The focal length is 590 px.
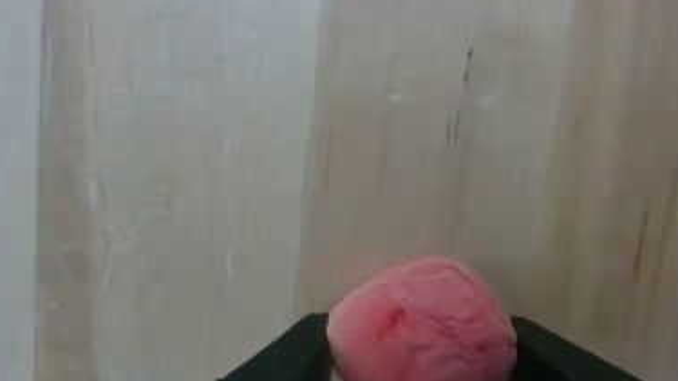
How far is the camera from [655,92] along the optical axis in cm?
11.2

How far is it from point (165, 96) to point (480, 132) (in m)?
0.058

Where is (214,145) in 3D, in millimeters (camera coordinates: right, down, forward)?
(-22, -8, 108)

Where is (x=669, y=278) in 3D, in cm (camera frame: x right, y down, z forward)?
(6.8, 1.8, 11.6)

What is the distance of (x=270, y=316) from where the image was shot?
112mm

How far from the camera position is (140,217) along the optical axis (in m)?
0.108

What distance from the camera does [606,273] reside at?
115 mm

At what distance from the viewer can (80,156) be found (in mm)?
106

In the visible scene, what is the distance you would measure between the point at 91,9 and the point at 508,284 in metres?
0.091

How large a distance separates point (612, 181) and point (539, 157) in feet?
0.052

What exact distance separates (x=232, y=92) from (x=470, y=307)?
5.6 cm

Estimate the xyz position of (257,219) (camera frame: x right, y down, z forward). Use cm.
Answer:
(-1.5, 0.6, 10.9)

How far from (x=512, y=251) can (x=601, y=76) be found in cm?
3.7

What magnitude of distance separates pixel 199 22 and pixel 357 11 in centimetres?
2.8

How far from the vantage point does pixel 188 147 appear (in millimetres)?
107

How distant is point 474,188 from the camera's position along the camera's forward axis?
0.112 meters

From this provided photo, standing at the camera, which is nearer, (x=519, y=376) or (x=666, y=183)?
(x=519, y=376)

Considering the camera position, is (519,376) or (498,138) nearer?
(519,376)

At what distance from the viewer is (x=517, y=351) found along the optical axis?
92 millimetres

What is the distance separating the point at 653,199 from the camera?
0.374 feet
